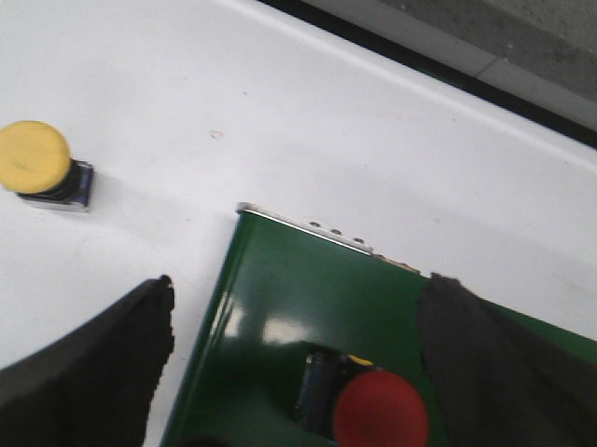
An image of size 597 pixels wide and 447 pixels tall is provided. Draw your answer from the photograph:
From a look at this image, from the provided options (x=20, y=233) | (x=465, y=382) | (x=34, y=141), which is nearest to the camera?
(x=465, y=382)

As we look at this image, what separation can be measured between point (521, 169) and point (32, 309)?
1.250 feet

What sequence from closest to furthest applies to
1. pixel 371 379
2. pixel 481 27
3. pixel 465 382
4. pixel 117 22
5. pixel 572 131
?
pixel 465 382
pixel 371 379
pixel 481 27
pixel 117 22
pixel 572 131

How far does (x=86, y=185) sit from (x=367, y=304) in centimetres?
18.6

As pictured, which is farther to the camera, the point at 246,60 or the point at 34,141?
the point at 246,60

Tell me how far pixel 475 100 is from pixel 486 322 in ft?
1.157

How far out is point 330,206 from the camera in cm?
34.5

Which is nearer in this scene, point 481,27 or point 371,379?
point 371,379

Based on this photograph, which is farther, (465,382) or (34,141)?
(34,141)

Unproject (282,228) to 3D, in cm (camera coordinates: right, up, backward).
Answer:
(-1.0, -1.4, -26.1)

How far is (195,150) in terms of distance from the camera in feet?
1.085

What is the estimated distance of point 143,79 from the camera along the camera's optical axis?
333 mm

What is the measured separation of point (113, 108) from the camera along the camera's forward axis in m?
0.323

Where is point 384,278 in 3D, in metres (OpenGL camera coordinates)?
(0.050, -0.044, -0.270)

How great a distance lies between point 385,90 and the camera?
378 millimetres

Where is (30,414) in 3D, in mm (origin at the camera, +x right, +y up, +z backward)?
(-36, -28, -62)

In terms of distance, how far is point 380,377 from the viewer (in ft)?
0.538

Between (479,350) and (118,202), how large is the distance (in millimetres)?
280

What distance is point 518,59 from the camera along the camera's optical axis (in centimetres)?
33.7

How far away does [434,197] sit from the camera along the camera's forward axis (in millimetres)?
368

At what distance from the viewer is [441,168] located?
37.5 cm

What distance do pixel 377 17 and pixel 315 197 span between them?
14.5 centimetres

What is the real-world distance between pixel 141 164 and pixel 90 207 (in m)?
0.044
